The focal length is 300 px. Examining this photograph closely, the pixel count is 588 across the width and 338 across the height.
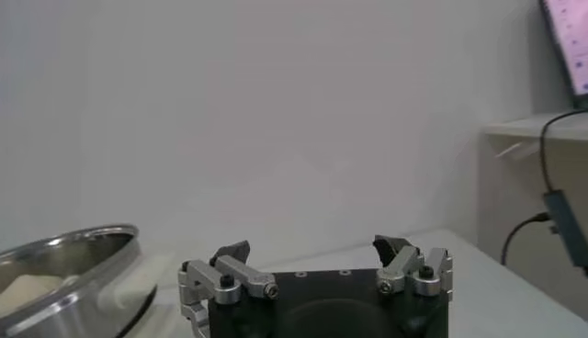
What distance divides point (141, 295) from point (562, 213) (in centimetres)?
62.1

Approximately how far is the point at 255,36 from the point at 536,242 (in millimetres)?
781

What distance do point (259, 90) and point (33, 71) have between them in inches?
17.96

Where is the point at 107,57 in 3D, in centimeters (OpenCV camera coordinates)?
(-38.5, -23.9, 61.2)

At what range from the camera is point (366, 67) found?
65.8 centimetres

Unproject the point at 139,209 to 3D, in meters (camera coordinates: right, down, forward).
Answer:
(-0.351, 0.079, 0.672)

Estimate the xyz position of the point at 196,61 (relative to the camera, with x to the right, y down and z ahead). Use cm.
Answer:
(-20.9, -23.6, 62.7)

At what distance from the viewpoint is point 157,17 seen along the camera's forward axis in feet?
1.990

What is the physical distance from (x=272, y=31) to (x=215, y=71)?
0.145m

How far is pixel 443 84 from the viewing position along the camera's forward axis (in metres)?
0.678

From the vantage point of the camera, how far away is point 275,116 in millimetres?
662

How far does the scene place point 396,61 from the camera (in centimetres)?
66.1

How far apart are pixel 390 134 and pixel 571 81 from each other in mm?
369

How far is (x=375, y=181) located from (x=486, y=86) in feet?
1.088

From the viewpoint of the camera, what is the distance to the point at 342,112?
2.205 ft

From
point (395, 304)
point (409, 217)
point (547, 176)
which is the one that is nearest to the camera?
point (395, 304)

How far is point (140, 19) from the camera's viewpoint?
1.984 ft

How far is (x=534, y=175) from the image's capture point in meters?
0.671

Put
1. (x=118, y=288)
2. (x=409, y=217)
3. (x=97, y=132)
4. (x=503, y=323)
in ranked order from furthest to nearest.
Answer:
1. (x=409, y=217)
2. (x=97, y=132)
3. (x=503, y=323)
4. (x=118, y=288)

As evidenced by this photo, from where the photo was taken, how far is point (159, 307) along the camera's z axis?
1.178ft

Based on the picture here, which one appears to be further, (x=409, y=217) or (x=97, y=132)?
(x=409, y=217)

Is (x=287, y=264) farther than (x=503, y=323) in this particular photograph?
Yes

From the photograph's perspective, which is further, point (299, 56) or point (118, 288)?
point (299, 56)
